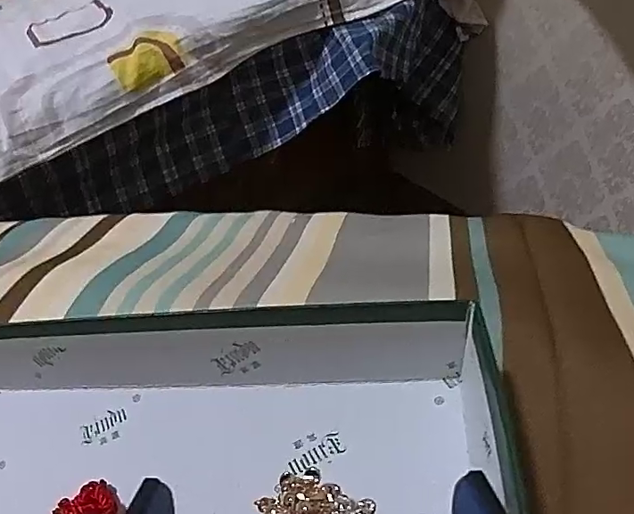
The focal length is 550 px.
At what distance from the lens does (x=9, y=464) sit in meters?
0.167

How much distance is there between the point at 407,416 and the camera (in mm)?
169

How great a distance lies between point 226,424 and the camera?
0.567 ft

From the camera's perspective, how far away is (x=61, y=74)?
1.756ft

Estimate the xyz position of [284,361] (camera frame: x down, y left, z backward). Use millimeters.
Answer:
(34, 11, -176)

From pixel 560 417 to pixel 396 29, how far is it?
1.898 feet

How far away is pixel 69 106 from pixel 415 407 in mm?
501

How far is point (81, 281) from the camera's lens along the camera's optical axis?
24.2cm

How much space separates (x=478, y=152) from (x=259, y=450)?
80.6 centimetres

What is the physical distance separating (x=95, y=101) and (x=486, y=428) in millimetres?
524

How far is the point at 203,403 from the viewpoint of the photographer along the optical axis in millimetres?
181

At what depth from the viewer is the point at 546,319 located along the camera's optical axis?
0.645 ft

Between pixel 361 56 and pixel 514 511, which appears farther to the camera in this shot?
pixel 361 56

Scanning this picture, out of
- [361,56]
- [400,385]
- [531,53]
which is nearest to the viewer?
[400,385]

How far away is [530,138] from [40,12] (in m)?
0.742

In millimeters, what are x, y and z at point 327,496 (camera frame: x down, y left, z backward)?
(68, -3, -145)

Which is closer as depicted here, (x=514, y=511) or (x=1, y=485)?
(x=514, y=511)

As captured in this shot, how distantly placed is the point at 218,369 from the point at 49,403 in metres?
0.072

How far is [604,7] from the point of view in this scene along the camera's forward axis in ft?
1.827

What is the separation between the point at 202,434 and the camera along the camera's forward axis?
17.1cm

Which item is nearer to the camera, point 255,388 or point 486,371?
point 486,371

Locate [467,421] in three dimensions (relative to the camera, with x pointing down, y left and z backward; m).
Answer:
(0.050, -0.047, -0.160)

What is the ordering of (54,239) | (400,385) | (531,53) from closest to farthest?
(400,385) → (54,239) → (531,53)
